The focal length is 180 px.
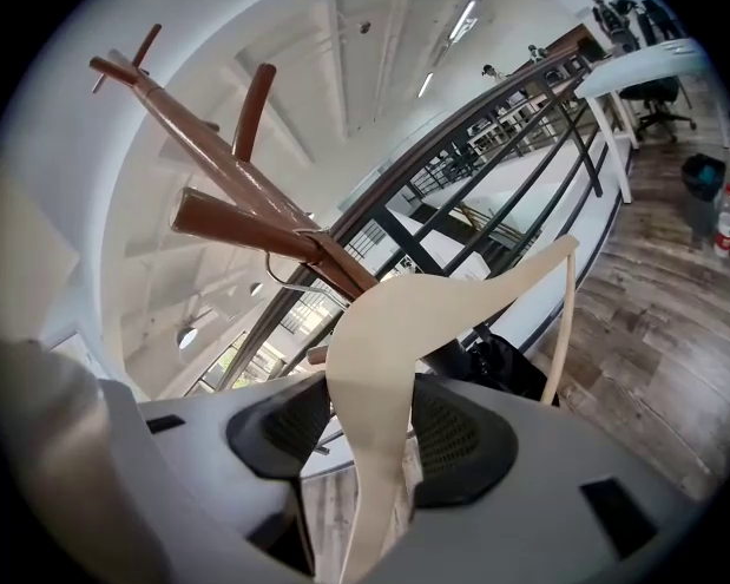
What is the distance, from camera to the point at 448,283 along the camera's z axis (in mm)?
94

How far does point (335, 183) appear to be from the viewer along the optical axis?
17.262 ft

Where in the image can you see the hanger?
(398, 322)

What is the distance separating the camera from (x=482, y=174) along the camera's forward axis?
49.7 centimetres

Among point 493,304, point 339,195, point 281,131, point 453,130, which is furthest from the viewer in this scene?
point 339,195

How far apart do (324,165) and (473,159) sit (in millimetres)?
4262

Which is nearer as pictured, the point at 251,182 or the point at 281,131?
the point at 251,182

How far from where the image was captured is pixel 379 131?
4.613 meters

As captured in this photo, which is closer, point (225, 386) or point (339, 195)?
point (225, 386)

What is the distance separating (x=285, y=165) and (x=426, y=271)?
17.677 feet

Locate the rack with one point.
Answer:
(245, 228)

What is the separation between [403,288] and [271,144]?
4899 millimetres

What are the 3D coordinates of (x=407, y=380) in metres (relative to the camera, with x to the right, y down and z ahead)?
(0.022, 0.047, 0.087)

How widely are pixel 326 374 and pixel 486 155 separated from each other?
14.997 feet

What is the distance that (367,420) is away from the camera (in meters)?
0.085

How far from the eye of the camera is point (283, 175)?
431.7cm

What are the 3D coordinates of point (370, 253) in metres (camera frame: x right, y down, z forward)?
(0.196, -1.307, 5.888)

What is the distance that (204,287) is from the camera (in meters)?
4.126

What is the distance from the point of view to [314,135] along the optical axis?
3.787 meters
